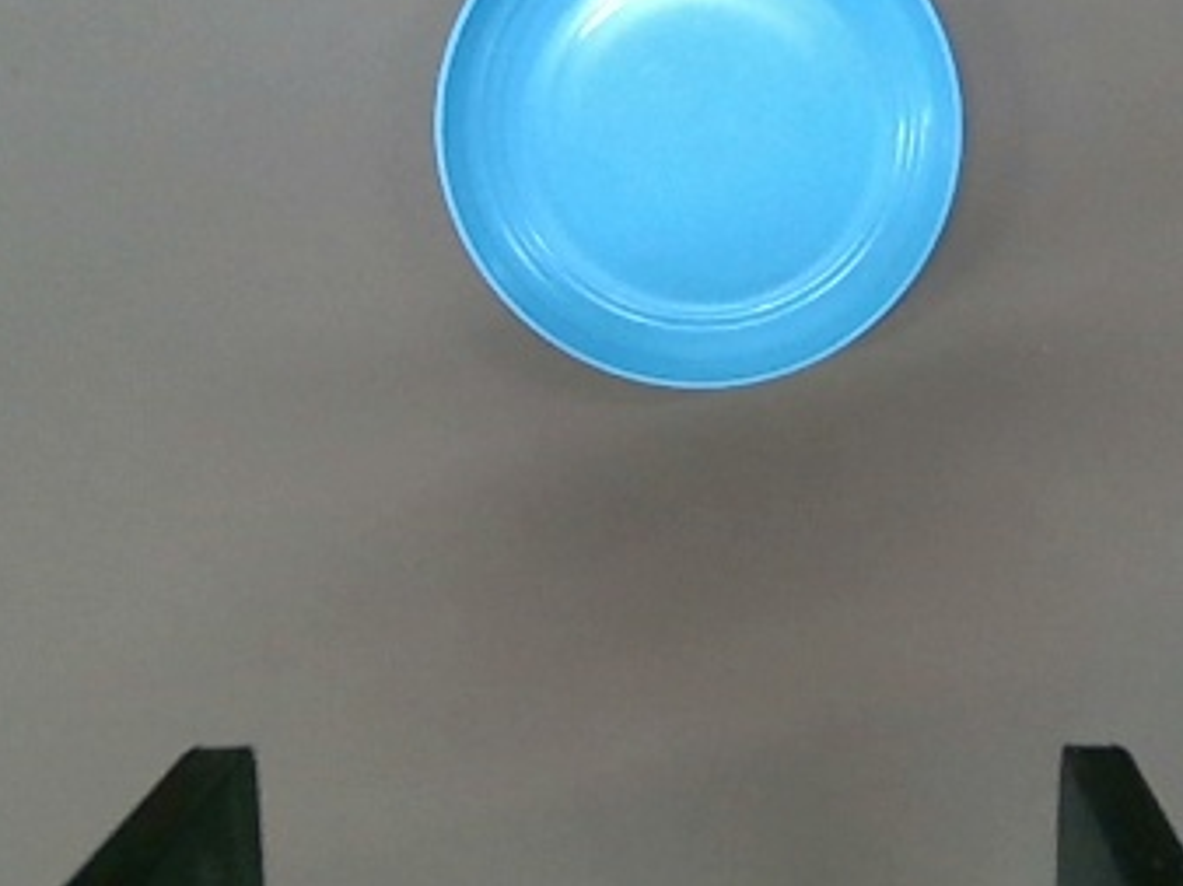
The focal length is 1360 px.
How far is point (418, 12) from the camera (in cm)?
51.9
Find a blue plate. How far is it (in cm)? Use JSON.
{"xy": [694, 106], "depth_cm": 52.3}
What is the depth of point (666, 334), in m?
0.534
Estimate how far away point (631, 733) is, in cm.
58.8
